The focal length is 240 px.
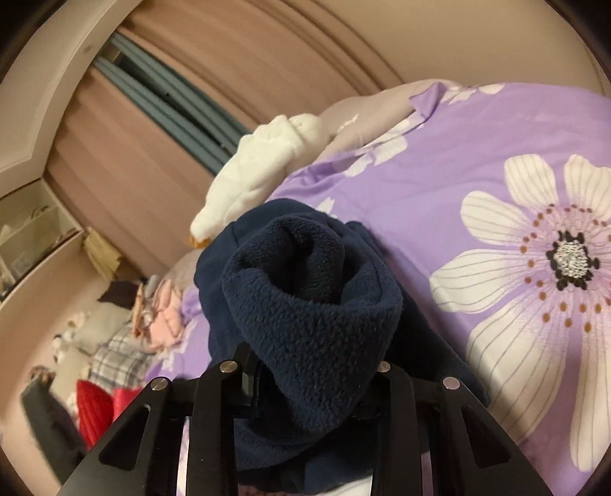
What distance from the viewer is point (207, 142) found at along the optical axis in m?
1.16

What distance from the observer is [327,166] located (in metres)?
0.54

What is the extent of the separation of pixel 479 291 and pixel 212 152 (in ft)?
4.51

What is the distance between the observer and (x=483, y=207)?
0.17 m

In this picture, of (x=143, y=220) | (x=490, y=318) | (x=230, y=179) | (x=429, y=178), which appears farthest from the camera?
(x=143, y=220)

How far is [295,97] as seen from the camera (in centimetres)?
110.7

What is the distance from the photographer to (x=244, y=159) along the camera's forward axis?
0.64 m

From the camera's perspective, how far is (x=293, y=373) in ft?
0.22

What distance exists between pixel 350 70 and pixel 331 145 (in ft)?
3.03

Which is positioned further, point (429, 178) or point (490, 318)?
point (429, 178)

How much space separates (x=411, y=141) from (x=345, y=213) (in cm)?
19.8

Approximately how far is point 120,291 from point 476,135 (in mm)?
1804

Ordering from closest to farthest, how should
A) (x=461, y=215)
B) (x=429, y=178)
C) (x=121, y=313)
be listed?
1. (x=461, y=215)
2. (x=429, y=178)
3. (x=121, y=313)

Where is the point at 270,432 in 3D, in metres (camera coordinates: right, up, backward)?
(-0.015, -0.078, -0.076)

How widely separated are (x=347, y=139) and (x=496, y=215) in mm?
458

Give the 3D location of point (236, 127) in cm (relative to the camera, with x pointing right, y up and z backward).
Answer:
(-37.9, 67.7, -114.8)

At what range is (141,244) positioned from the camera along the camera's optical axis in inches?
54.86

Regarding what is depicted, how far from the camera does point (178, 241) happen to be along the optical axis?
144.6 centimetres

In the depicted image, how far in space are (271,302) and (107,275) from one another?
76.85 inches

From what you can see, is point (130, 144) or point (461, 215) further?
point (130, 144)

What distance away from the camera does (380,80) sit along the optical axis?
108.5cm

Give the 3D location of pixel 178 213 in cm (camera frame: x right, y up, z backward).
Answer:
(-81.7, 22.9, -135.3)

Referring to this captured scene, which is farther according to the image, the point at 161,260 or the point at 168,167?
the point at 161,260
